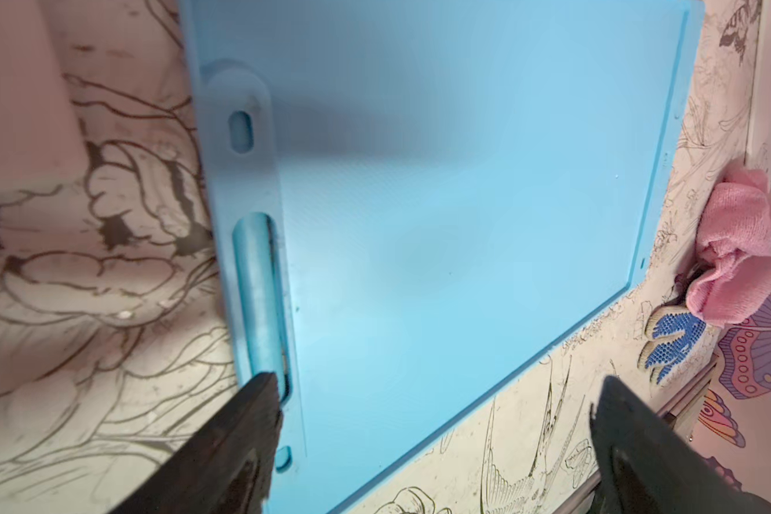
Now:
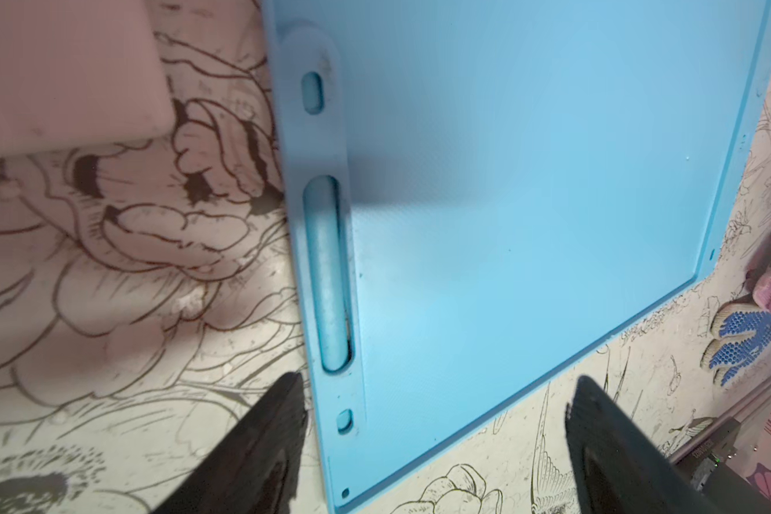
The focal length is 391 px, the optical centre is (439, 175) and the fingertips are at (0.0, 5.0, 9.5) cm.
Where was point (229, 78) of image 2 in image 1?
[150, 118]
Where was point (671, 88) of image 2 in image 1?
[598, 114]
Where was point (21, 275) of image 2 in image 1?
out of view
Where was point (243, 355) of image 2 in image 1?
[169, 402]
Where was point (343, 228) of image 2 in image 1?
[277, 264]
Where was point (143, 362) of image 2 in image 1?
[52, 419]
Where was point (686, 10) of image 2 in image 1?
[609, 43]
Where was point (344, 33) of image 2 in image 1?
[275, 72]
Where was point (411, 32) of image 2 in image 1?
[345, 69]
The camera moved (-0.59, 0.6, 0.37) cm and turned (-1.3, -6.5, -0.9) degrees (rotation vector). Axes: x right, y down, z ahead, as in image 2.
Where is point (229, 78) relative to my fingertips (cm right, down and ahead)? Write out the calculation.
Match in image 1: (150, 118)
Lens distortion: small, but non-square pixels can throw off triangulation
Depth by eye ~ 8.8 cm
Right of the camera ~ -4.7 cm
Down from the camera ~ -2.0 cm
Offset = (right, down, depth) - fingertips = (-4.7, -2.0, 8.8) - (0.0, 5.0, 9.5) = (-4.7, -7.0, -0.7) cm
Between the fingers? no
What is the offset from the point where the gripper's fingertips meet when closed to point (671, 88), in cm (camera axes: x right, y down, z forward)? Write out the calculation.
Match in image 1: (598, 114)
Lens distortion: small
With the camera's turn undone = (598, 114) rotated by (1.3, 6.5, 0.9) degrees = (654, 104)
Shift in x = 654 - 671 = -17 px
Pixels from centre = 654 - 439 = 215 px
Depth = (focal length * move right - pixels from centre * move ahead) / shift = (391 * (-0.59) - 215 * 0.37) / (-17) = (-230.69 - 79.55) / (-17) = -310.24 / (-17) = 18.2 cm
Right of the camera ~ 10.8 cm
Down from the camera ~ -3.8 cm
Offset = (right, down, depth) - fingertips = (10.8, -3.8, 18.2) - (0.0, 5.0, 9.5) = (10.8, -8.8, 8.7) cm
Between the fingers? no
